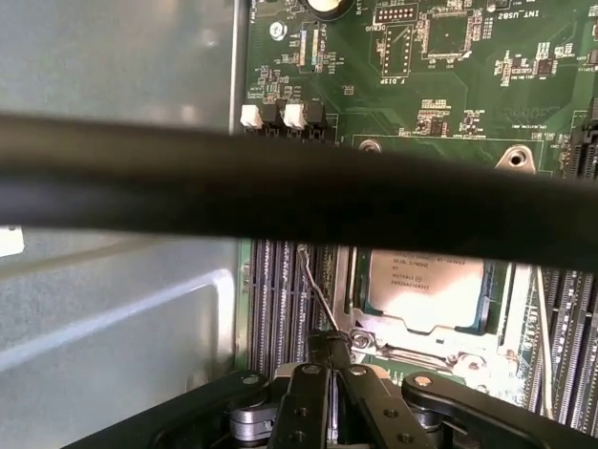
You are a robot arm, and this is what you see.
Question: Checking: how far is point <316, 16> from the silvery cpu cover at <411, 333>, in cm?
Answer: 14.1 cm

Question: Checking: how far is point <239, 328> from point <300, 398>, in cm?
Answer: 10.9 cm

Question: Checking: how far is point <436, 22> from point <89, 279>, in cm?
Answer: 15.5 cm

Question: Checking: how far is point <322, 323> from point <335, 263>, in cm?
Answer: 3.1 cm

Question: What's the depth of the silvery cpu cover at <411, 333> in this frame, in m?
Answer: 0.156 m

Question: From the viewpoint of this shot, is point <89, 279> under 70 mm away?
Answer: no

